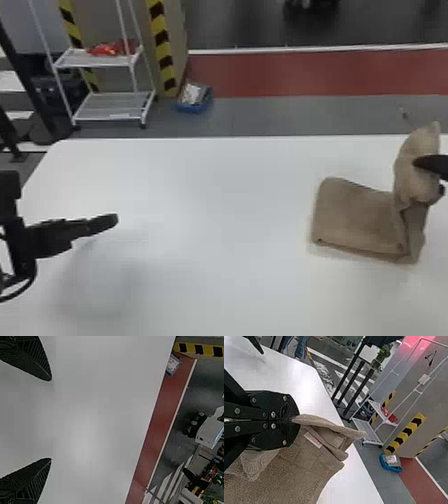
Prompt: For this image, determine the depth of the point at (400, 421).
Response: 2.13m from the camera.

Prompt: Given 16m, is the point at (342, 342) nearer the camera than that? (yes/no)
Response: Yes.

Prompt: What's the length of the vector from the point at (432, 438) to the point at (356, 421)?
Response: Best guess: 1.28m.

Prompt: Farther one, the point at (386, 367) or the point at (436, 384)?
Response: the point at (386, 367)

